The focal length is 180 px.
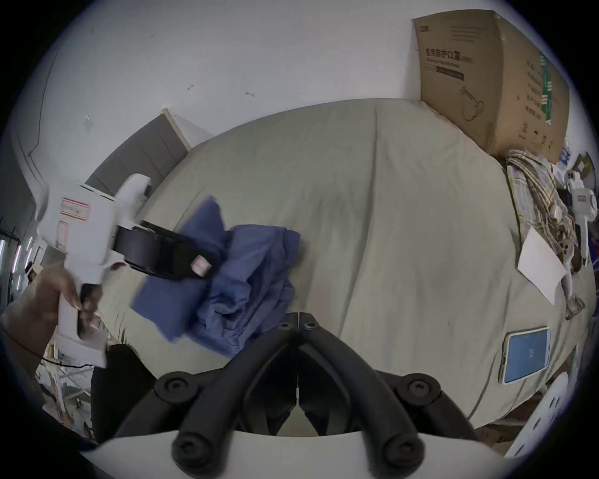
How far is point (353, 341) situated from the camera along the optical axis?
17.6 centimetres

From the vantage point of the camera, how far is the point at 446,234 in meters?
0.21

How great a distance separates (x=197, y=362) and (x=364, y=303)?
0.849 feet

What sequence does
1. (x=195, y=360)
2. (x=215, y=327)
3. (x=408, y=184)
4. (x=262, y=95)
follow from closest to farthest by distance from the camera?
(x=215, y=327), (x=195, y=360), (x=408, y=184), (x=262, y=95)

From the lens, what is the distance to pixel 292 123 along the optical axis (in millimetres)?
621

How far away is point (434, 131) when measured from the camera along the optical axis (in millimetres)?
377

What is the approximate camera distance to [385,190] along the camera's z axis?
0.29 meters

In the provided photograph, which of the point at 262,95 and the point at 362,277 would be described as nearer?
the point at 362,277

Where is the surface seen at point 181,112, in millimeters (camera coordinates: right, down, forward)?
(-769, -834, 784)

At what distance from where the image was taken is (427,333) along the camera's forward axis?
6.00 inches

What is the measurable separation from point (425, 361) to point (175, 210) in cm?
69.0

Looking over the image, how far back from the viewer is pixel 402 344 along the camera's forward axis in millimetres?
156

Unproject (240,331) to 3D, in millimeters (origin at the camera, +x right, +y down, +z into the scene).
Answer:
(-65, 101, 172)

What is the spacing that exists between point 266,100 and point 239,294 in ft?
3.31

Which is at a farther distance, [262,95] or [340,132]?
[262,95]

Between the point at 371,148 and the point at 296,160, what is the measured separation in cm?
19.0

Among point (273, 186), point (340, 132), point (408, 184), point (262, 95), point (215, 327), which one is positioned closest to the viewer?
point (215, 327)

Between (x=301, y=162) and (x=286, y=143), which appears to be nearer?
(x=301, y=162)

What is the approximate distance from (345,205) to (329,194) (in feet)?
0.14

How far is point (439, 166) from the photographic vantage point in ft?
0.95

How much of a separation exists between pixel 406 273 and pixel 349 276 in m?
0.08

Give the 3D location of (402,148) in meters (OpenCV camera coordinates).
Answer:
(0.254, -0.225, 0.352)

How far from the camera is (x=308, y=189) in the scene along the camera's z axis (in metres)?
0.34
